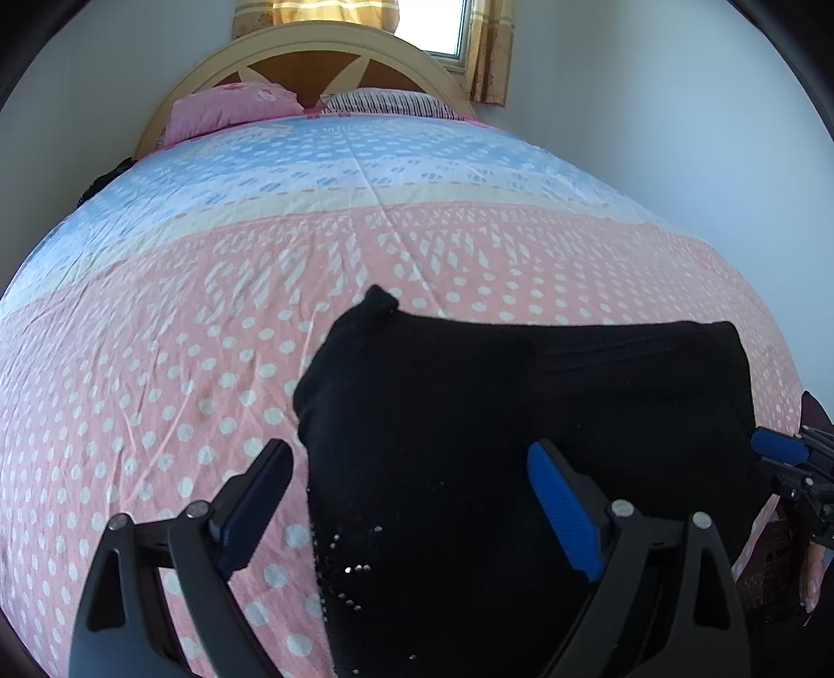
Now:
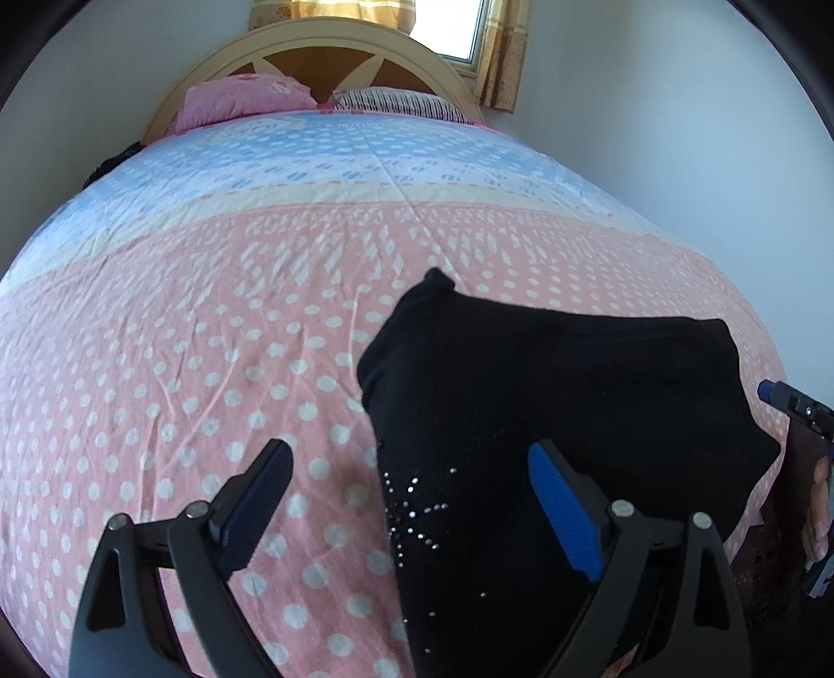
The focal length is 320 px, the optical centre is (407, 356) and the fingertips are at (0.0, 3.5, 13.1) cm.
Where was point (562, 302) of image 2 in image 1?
[543, 308]
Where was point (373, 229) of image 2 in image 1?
[341, 239]
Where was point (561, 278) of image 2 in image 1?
[545, 279]
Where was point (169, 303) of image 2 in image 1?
[137, 333]
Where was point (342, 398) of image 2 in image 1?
[288, 432]
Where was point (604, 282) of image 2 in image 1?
[595, 281]
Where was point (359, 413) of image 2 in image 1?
[302, 449]
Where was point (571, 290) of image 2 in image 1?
[555, 293]
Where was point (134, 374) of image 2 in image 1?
[103, 407]
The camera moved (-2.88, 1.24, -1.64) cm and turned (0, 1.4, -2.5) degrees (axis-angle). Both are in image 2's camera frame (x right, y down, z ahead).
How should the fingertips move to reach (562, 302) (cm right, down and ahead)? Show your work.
Same point in image 1: (543, 308)
Lens distortion: too large to triangulate
Depth ≈ 22.8 cm
Right of the camera ≈ 12.1 cm
Down from the camera ≈ -4.2 cm
Offset = (right, down, depth) - fingertips = (12.1, -4.2, 22.8) - (0.0, 3.5, 13.1) = (12.1, -7.7, 9.7) cm
Would closing now pinch that exact spot? no
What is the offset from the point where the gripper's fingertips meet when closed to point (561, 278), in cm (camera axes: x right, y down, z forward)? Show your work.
Same point in image 1: (545, 279)
Lens distortion: too large to triangulate
Depth ≈ 25.3 cm
Right of the camera ≈ 13.6 cm
Down from the camera ≈ -6.9 cm
Offset = (right, down, depth) - fingertips = (13.6, -6.9, 25.3) - (0.0, 3.5, 13.1) = (13.6, -10.4, 12.2) cm
Would closing now pinch that exact spot? no
